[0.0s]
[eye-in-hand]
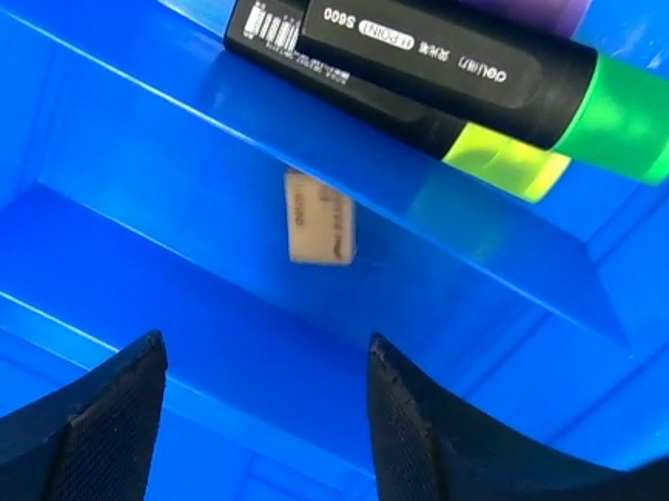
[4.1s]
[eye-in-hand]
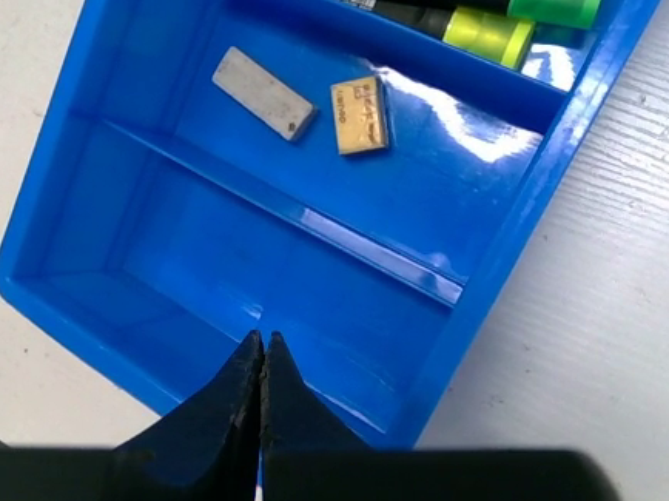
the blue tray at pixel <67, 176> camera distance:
267 mm
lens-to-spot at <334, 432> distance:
85 mm
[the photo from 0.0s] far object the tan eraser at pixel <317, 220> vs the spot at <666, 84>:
the tan eraser at pixel <317, 220>
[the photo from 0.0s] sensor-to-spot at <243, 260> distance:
227 mm
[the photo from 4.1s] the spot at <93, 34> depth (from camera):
244 mm
